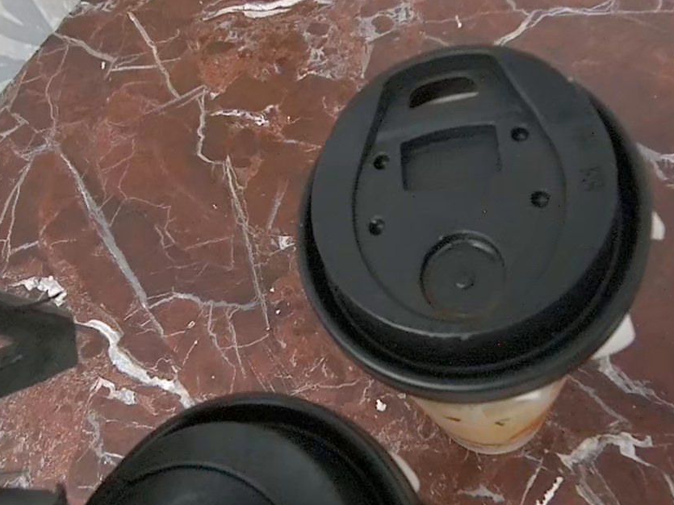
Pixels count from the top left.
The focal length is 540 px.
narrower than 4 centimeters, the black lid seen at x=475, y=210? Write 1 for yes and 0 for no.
0
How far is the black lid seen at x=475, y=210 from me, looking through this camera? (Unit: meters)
0.127 meters
